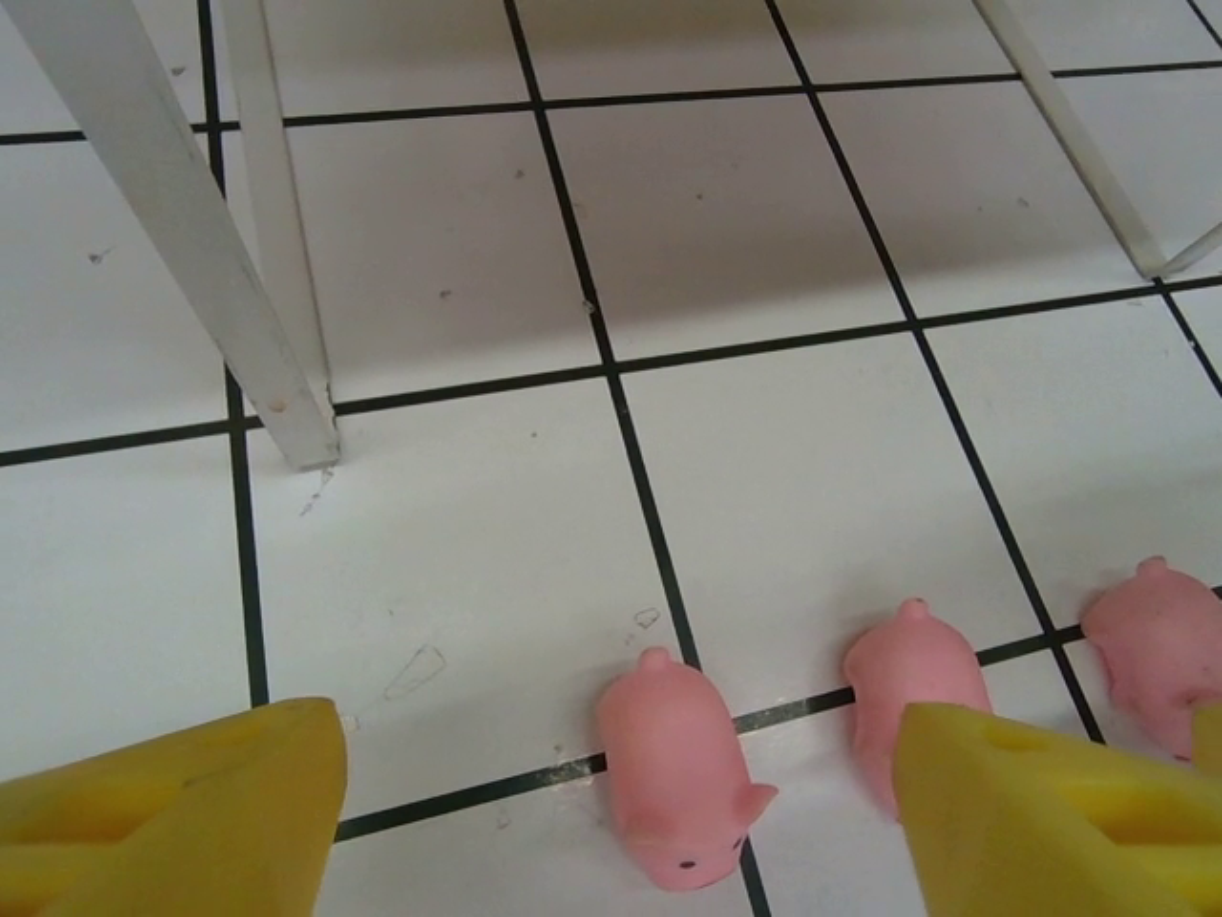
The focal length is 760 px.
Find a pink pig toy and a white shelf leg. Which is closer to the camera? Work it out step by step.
Pink pig toy: pixel (684, 797), depth ≈ 15.1 cm
White shelf leg: pixel (96, 52), depth ≈ 8.4 cm
Depths: 8.4 < 15.1
Closer: white shelf leg
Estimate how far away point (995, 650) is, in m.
0.20
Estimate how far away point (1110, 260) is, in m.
0.26
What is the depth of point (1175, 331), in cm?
25.3
